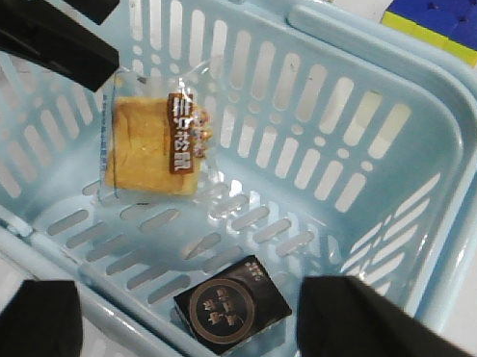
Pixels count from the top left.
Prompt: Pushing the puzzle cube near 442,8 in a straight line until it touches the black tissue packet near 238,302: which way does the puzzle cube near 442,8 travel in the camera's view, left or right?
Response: left

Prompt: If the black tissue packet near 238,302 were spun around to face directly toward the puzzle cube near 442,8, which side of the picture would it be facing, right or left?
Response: right

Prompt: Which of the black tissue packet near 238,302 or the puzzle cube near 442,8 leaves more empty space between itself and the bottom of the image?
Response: the puzzle cube

